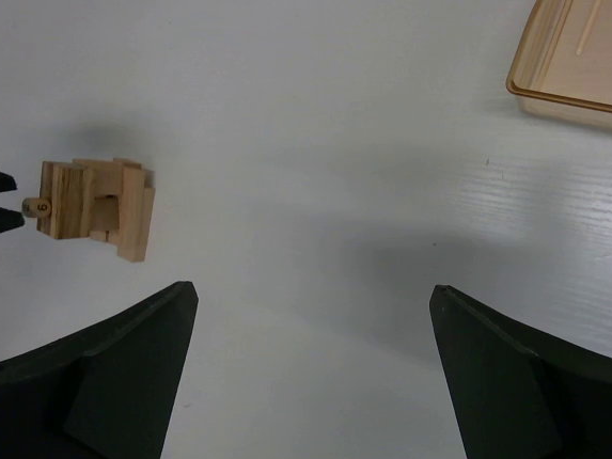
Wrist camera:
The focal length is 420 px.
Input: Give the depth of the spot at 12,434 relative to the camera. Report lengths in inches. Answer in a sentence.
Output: The depth of the spot at 12,434 is 2.4 inches.
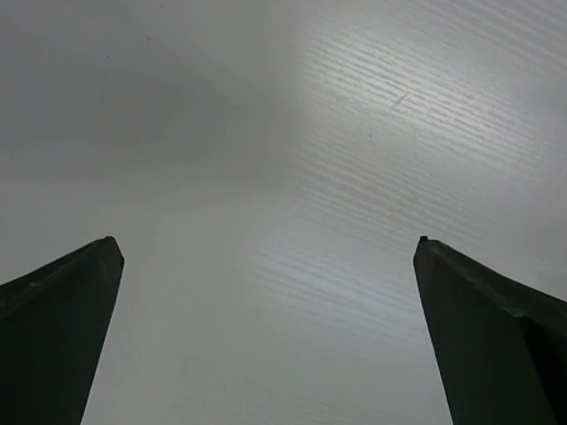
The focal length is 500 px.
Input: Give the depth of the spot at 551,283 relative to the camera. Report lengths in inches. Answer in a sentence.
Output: The depth of the spot at 551,283 is 11.8 inches.
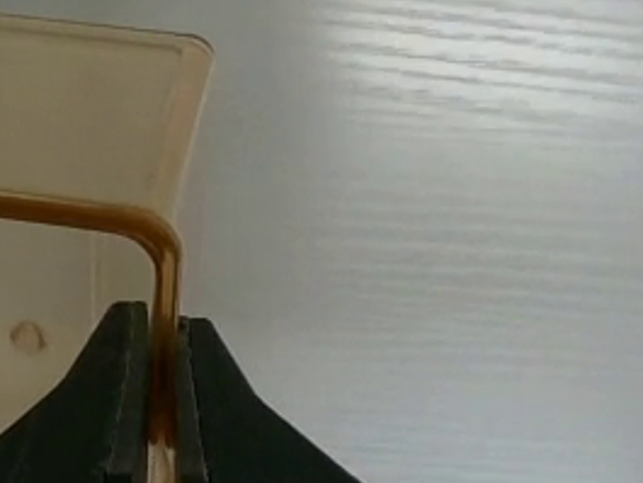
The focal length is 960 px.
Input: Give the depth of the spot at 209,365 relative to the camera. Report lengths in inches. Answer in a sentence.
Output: The depth of the spot at 209,365 is 4.5 inches.
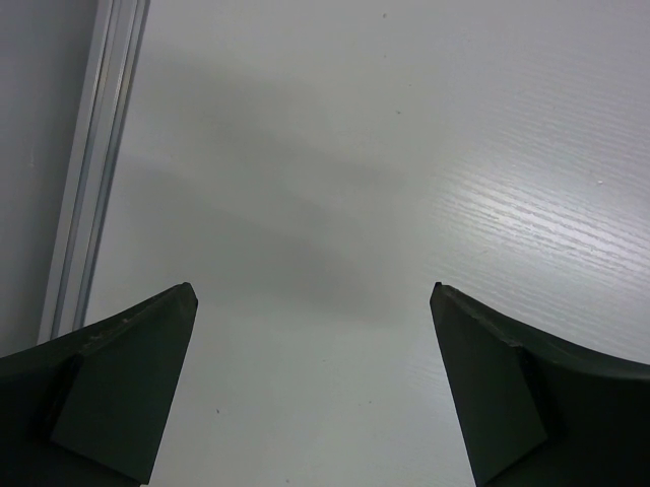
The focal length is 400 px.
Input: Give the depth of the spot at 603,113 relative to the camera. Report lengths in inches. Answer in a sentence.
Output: The depth of the spot at 603,113 is 8.3 inches.
